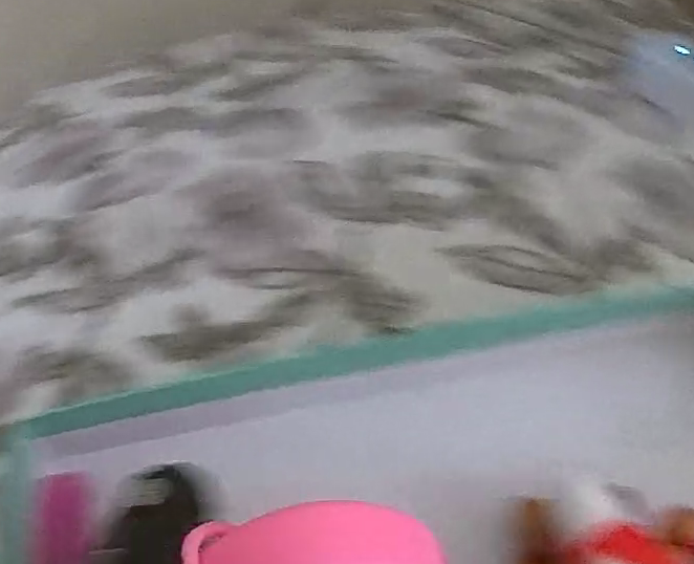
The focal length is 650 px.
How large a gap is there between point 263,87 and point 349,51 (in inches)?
2.53

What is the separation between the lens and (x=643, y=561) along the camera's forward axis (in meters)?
0.144

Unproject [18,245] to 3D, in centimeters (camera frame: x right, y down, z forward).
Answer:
(-18.6, -2.8, 33.7)

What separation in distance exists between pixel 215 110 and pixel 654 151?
0.258 meters

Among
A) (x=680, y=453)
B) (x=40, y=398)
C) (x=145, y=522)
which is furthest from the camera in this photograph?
(x=40, y=398)

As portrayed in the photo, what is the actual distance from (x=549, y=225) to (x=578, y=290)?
0.040 metres

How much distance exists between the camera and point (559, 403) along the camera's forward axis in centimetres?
23.3

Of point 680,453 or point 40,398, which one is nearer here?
point 680,453

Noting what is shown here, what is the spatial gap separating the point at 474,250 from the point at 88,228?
0.203 m

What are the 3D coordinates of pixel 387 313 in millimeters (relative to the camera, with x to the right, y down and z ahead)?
(17, 13, 273)

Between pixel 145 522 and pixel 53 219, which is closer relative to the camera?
pixel 145 522

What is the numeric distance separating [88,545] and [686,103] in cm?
38.3

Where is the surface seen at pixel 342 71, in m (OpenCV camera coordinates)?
(-0.002, -0.136, 0.399)

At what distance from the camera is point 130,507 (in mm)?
192

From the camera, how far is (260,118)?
0.376 m

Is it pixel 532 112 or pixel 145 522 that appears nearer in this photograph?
pixel 145 522

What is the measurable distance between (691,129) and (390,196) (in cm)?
19.0

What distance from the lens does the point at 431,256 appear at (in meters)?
0.291

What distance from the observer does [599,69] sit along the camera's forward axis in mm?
381

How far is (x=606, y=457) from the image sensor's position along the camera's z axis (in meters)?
0.217

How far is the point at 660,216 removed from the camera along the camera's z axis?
0.967 feet

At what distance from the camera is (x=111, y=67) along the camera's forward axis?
18.00 inches

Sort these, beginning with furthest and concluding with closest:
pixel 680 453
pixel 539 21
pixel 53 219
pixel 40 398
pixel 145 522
pixel 539 21 → pixel 53 219 → pixel 40 398 → pixel 680 453 → pixel 145 522
